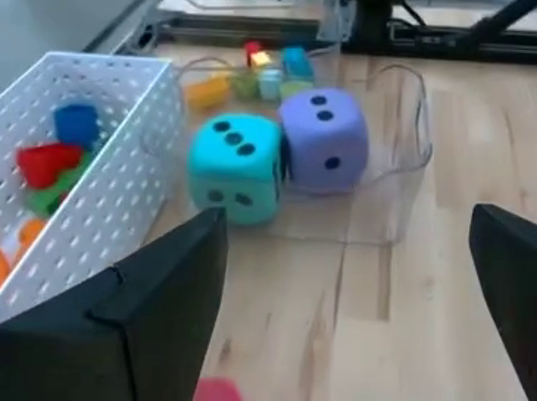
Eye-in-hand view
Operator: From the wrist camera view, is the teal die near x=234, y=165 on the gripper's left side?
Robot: Yes
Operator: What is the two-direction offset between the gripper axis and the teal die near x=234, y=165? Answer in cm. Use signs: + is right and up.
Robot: (-7.7, -10.9)
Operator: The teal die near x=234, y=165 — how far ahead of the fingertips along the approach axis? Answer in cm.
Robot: 29.5
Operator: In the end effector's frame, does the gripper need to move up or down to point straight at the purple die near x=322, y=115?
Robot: down
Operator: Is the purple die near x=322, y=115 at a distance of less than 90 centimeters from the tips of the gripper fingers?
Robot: Yes
